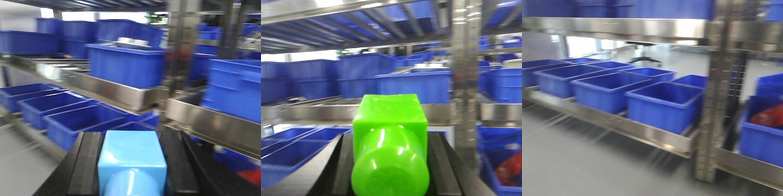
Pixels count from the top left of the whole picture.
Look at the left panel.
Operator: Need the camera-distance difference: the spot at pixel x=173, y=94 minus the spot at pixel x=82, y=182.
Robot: about 28.1 inches
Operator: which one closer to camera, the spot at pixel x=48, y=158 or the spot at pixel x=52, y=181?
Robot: the spot at pixel x=52, y=181
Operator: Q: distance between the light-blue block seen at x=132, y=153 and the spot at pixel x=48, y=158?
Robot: about 80.4 inches
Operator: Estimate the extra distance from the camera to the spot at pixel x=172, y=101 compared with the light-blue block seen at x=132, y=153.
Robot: about 24.7 inches
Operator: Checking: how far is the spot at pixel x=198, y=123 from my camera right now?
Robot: about 26.1 inches
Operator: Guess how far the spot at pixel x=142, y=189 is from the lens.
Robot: about 3.2 inches
